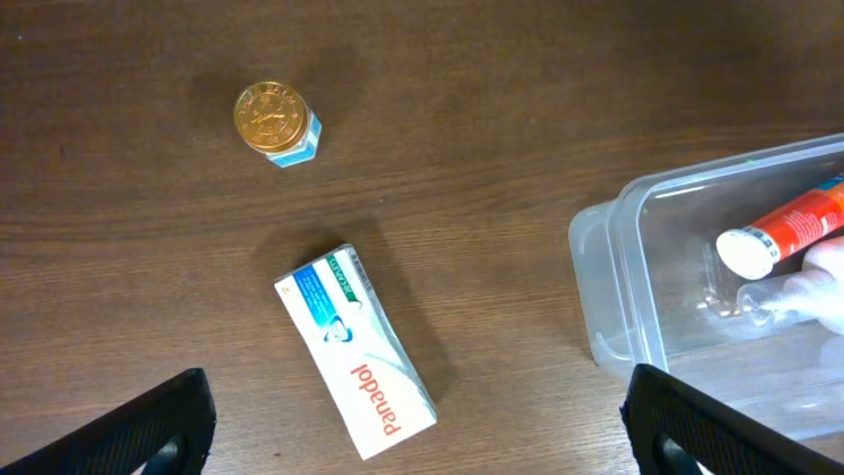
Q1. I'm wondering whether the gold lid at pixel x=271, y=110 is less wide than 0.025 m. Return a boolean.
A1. false

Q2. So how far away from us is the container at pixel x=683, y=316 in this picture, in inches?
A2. Approximately 11.5 in.

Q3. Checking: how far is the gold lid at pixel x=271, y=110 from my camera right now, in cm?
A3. About 23.6 cm.

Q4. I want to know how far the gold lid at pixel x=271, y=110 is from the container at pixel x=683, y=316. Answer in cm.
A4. I get 29.7 cm.

